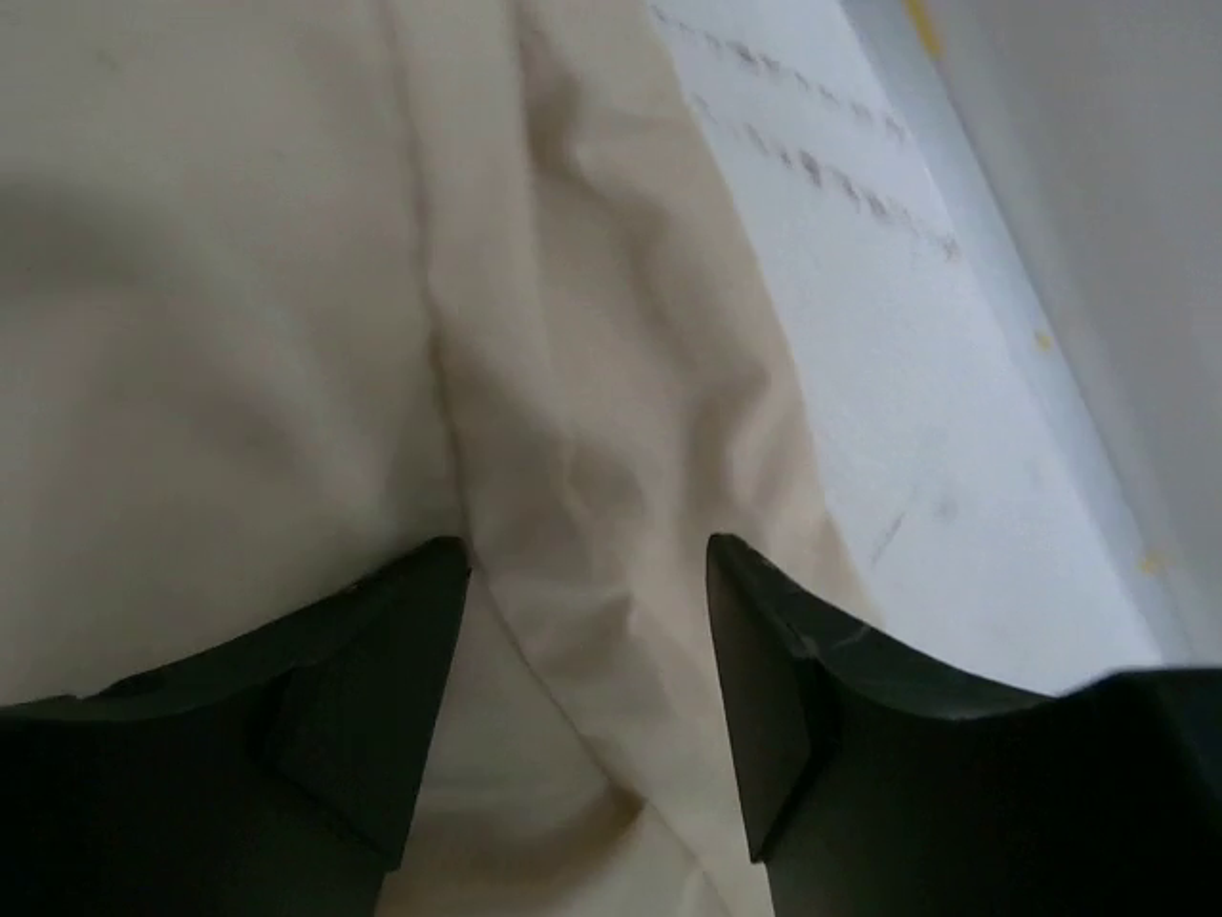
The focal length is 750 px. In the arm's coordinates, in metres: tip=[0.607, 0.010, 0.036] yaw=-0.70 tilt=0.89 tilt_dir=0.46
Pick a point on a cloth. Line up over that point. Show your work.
Cloth: pixel (249, 287)
Spot straight below the gripper: (586, 550)
Error right in the image ≈ -0.058 m
Error up in the image ≈ 0.049 m
Image right, in the arm's axes = (cos(yaw), sin(yaw)) = (cos(-0.70), sin(-0.70)) = (0.765, -0.644)
Image up, in the arm's axes = (-sin(yaw), cos(yaw)) = (0.644, 0.765)
Move = error right * image right + error up * image up = -0.058 * (0.765, -0.644) + 0.049 * (0.644, 0.765) = (-0.013, 0.075) m
New position = tip + move = (0.607, 0.010) + (-0.013, 0.075) = (0.594, 0.085) m
Distance to move = sqrt((-0.013)^2 + 0.075^2) = 0.076 m
Already lined up (within 0.02 m)? 0.076 >= 0.02, so no
